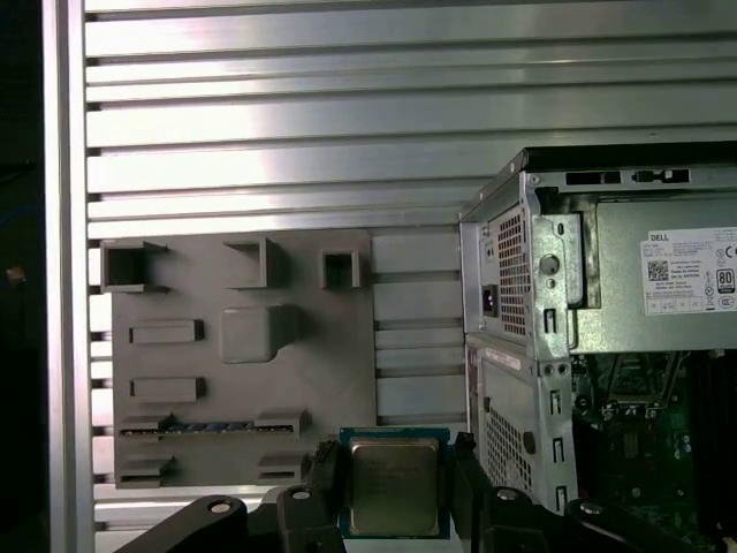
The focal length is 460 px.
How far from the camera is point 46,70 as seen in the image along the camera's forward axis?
397 mm

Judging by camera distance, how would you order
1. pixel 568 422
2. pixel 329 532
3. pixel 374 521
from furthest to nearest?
pixel 568 422
pixel 374 521
pixel 329 532

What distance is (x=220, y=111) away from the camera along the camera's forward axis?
1.297ft

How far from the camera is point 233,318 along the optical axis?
0.241 metres

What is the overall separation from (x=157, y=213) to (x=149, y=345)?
11.2 cm

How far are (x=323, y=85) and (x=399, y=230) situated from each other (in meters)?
0.143

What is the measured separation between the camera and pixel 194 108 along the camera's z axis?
0.396 m

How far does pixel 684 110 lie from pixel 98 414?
56.8 cm

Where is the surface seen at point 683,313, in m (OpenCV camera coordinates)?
(0.160, 0.016, 0.228)

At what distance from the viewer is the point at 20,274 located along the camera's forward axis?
1248mm

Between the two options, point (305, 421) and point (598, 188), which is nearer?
point (598, 188)

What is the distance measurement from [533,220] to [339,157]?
8.61 inches

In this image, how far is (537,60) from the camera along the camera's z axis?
0.392 metres

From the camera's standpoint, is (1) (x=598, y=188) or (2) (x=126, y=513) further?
(2) (x=126, y=513)

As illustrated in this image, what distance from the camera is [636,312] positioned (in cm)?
22.7

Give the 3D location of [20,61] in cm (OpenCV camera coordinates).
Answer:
(-96.3, -61.4, 125.4)

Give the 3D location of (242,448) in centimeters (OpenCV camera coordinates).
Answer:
(-10.3, 13.8, 37.7)

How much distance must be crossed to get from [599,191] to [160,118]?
355 millimetres

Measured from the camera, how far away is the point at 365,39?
15.54 inches

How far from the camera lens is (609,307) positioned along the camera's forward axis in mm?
228

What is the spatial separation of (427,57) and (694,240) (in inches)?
10.48

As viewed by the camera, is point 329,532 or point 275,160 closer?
point 329,532

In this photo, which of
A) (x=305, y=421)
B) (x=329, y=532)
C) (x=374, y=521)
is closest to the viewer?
(x=329, y=532)
